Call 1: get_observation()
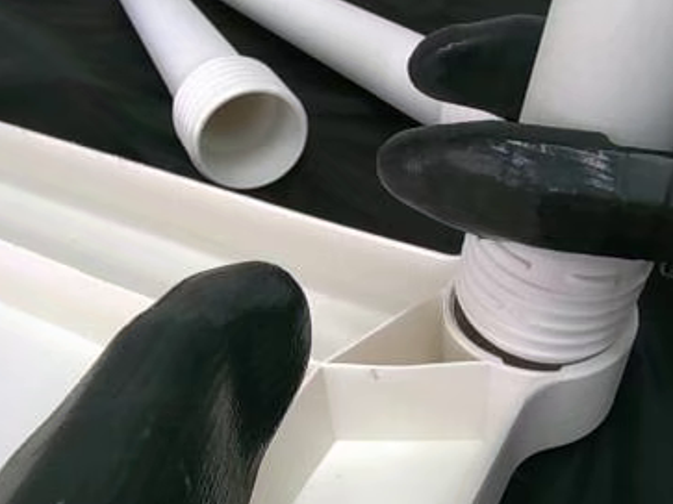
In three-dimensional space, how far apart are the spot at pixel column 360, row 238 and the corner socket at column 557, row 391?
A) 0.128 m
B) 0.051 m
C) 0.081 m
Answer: C
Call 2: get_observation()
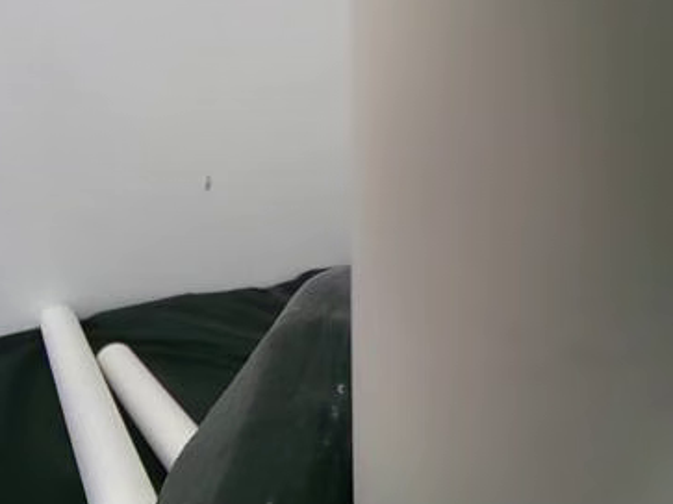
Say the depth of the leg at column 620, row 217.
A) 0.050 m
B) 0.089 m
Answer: A
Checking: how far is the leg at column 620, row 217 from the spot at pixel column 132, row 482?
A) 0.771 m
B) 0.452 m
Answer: B
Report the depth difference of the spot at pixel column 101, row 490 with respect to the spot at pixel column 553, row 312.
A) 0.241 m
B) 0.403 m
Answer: B
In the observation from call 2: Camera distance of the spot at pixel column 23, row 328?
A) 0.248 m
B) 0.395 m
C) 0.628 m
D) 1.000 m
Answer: C
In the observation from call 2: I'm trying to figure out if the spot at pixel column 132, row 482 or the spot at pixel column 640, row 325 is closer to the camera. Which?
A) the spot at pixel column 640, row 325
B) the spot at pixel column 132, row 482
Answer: A
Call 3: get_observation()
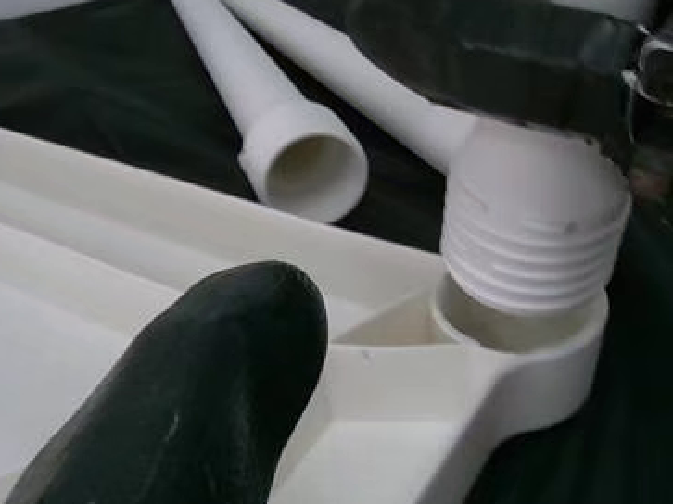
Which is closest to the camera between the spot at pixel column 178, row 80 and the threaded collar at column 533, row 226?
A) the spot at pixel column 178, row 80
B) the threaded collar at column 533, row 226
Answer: B
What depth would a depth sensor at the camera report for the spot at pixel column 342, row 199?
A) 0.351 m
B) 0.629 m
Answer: A
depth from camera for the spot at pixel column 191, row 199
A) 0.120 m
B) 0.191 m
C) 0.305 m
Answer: C
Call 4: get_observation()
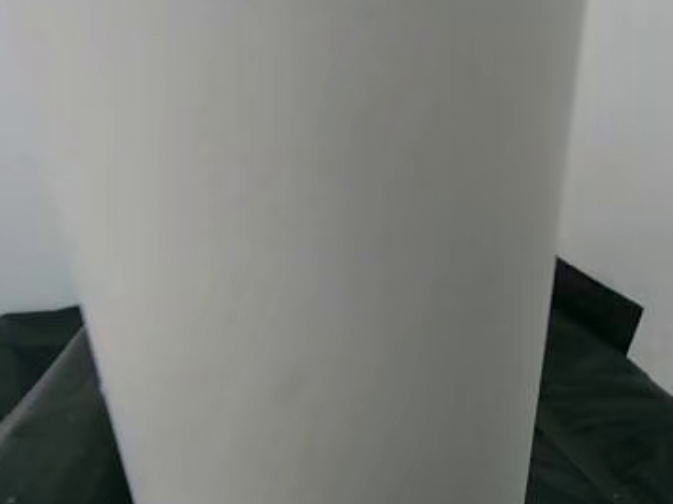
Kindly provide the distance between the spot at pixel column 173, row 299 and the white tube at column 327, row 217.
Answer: 0.013 m.
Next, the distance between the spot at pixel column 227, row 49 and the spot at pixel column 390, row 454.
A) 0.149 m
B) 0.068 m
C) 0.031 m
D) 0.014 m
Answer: C
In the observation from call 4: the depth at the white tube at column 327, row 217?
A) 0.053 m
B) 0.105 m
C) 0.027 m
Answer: A
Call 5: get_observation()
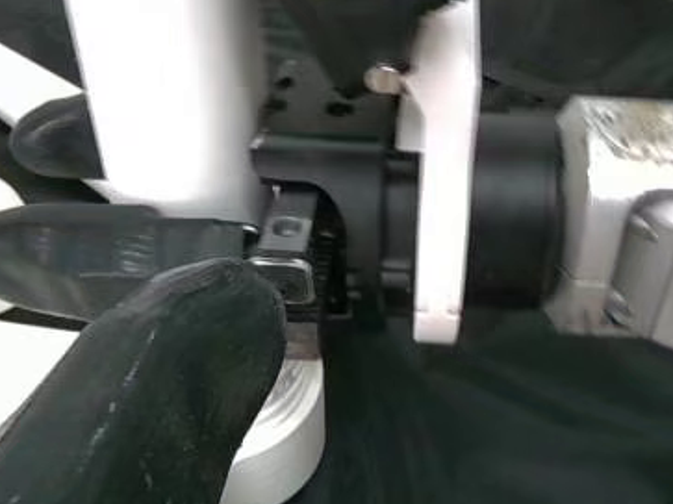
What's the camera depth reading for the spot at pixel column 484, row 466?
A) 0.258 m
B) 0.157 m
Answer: A
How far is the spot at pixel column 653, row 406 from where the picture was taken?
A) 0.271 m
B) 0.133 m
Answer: A
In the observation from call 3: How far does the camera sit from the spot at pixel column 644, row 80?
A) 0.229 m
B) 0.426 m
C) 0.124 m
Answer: C
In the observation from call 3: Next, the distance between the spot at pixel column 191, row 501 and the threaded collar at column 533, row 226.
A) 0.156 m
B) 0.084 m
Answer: A
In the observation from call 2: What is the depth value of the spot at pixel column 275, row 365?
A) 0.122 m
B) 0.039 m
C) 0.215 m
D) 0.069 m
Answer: D
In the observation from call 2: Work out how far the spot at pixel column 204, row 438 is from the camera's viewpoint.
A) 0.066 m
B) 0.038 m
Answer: A
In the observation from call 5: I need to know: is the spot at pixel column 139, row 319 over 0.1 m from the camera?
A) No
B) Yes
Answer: A
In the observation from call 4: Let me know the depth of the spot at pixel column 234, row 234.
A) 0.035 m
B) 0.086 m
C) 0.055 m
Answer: C
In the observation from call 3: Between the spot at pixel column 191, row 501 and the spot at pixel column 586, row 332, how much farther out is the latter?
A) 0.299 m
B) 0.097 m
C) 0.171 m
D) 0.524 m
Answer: C
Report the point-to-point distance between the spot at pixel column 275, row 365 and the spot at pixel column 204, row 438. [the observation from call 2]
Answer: 0.008 m.
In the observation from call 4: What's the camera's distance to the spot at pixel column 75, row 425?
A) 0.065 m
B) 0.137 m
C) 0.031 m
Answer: A
